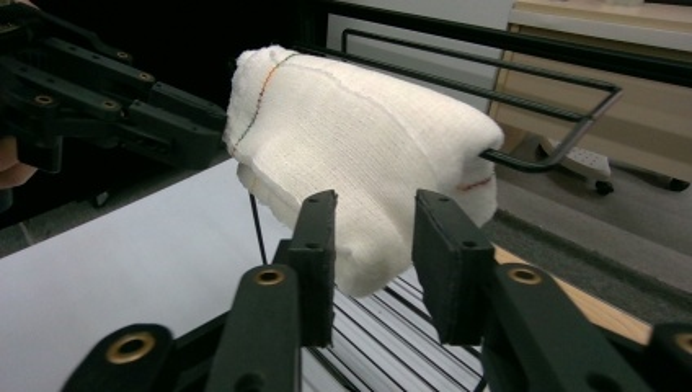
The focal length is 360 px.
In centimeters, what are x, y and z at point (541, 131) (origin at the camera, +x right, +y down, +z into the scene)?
(71.8, -23.5, 129.4)

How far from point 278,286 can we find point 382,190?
10.0 centimetres

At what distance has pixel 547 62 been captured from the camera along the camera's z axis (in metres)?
1.161

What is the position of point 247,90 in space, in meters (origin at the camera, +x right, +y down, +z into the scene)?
(-0.053, -0.056, 0.190)

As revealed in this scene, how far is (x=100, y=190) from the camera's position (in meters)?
1.473

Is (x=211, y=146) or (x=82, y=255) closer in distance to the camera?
(x=211, y=146)

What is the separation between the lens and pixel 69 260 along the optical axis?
432 mm

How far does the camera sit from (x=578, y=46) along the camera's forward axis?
82.3 cm

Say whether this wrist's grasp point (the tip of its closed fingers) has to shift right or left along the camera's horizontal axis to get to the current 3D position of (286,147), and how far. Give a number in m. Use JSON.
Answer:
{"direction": "left", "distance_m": 0.038}

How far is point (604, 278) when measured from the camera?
1.179 metres

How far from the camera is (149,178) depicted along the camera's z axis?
5.379 ft

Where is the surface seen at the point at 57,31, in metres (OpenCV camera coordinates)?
(-0.154, -0.088, 0.188)

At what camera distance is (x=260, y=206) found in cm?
51.6

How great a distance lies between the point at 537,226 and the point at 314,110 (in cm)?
144.8

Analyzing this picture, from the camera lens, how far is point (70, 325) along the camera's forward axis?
14.30 inches

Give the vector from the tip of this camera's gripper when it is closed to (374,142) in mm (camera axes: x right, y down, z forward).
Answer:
(4, -30, 45)

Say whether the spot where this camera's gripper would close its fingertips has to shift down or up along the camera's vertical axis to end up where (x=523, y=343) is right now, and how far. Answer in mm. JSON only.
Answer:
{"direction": "down", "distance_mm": 17}

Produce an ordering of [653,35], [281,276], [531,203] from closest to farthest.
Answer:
1. [281,276]
2. [653,35]
3. [531,203]

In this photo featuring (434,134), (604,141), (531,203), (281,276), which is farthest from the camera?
(531,203)

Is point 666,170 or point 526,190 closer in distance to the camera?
point 666,170

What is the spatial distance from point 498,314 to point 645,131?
1.370 m

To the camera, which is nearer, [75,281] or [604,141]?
[75,281]

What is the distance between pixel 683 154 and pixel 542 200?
51.3 cm

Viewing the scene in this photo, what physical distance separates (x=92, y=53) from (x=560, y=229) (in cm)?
154.2

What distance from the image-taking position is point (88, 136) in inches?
6.23

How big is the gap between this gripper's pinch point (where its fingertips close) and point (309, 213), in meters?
0.028

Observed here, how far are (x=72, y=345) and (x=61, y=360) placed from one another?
1.5cm
